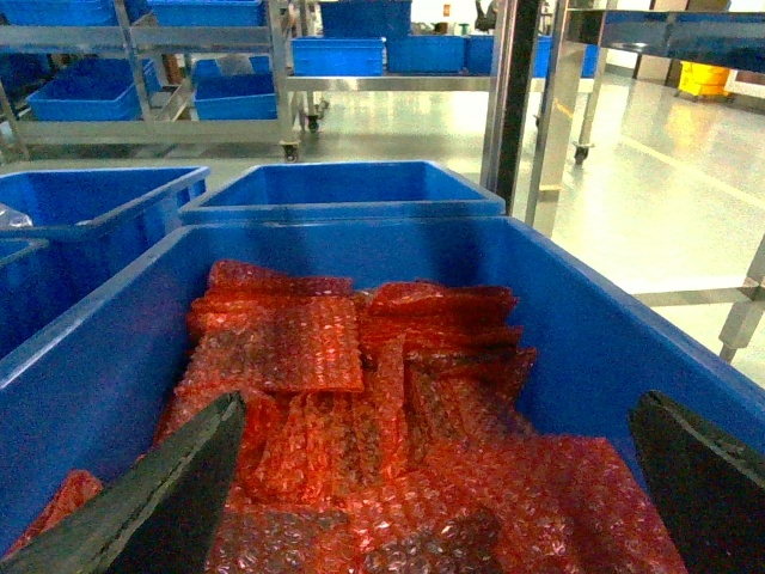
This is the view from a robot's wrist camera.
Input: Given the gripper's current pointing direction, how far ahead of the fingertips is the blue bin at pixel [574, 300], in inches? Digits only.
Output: 9.1
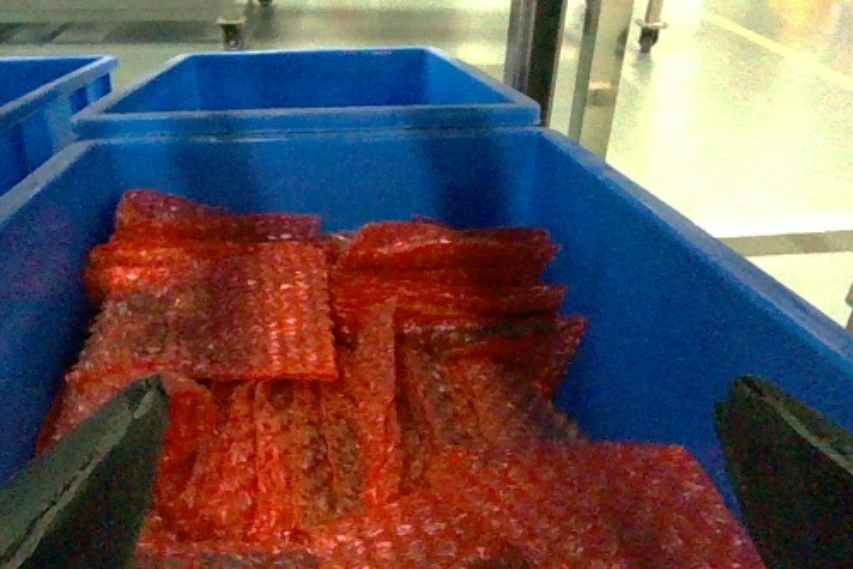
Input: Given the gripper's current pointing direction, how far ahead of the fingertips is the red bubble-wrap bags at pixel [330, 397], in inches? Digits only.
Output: 7.1
